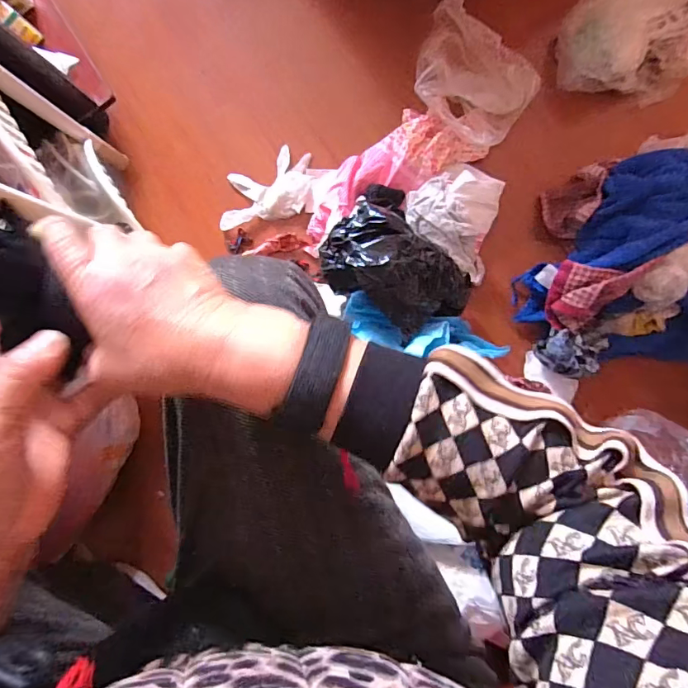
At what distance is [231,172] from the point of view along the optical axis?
77.2 centimetres

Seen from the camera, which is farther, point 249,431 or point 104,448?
point 104,448

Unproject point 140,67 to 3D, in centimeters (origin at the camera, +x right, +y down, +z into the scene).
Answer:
(-34.8, -47.3, 74.3)

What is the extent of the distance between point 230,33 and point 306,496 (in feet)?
2.535

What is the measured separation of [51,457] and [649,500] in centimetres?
29.4

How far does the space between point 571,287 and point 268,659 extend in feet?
1.901

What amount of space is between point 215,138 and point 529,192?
534mm

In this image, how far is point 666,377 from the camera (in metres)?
0.748

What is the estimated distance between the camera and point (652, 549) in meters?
0.210

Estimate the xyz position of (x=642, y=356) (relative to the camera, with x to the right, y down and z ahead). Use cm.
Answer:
(43.6, 1.4, 74.1)

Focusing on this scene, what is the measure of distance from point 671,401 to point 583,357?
0.207 m

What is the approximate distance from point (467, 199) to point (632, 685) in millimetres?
620

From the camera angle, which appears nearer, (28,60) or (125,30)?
(28,60)

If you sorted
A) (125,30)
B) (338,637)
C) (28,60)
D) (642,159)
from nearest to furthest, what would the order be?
(338,637) < (28,60) < (642,159) < (125,30)

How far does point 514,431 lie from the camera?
9.73 inches

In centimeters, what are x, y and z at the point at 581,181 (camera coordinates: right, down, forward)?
(34.1, -23.9, 70.0)

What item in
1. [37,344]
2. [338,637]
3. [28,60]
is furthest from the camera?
[28,60]

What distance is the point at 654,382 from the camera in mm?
748

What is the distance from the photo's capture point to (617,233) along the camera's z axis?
2.140ft

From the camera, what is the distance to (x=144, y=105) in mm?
745

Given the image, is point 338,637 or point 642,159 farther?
point 642,159

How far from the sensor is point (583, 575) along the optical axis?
21.3cm

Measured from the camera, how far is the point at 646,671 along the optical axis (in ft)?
0.580
